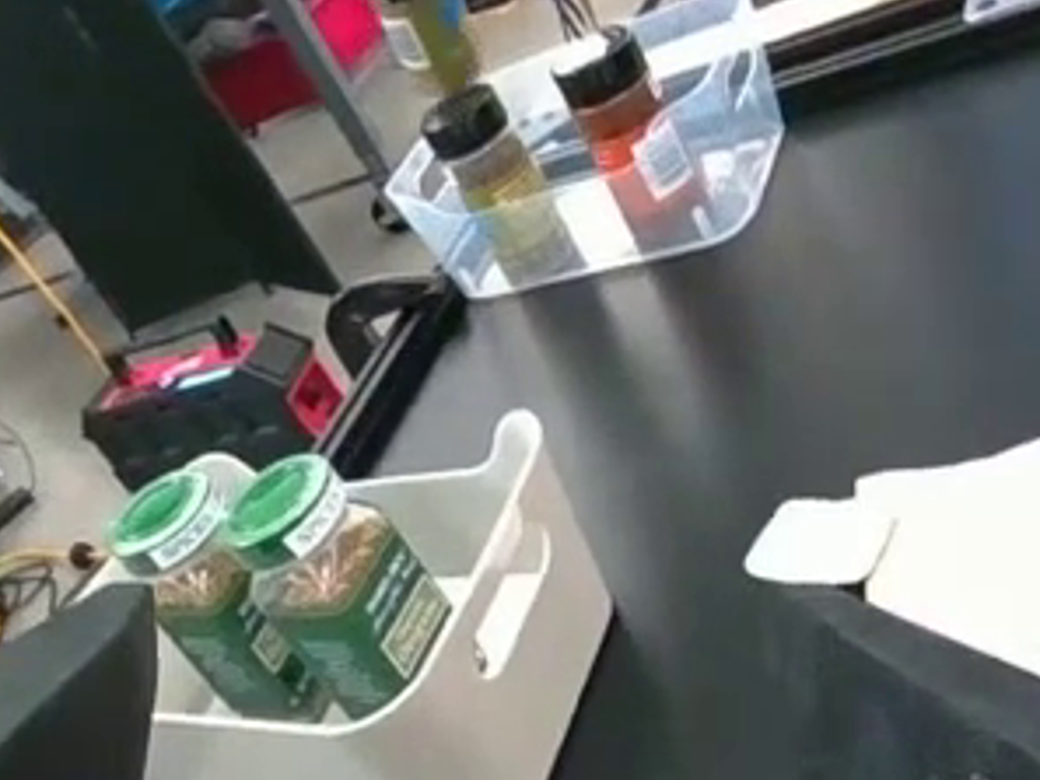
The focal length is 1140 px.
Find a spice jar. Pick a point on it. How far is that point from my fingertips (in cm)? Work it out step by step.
Where the fingertips would meet: at (469, 628), depth ≈ 11.0 cm
Spice jar: at (474, 141), depth ≈ 59.3 cm
Ahead = object depth − fingertip depth = 59.3 − 11.0 = 48.3 cm
Right of the fingertips ≈ 4.8 cm
Down from the fingertips ≈ -17.0 cm
Distance = √(ahead² + right² + down²) = √(48.3² + 4.8² + (-17.0)²) = 51.4 cm
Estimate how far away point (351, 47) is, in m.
3.205
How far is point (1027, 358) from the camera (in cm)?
40.3
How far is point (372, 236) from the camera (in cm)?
321.5
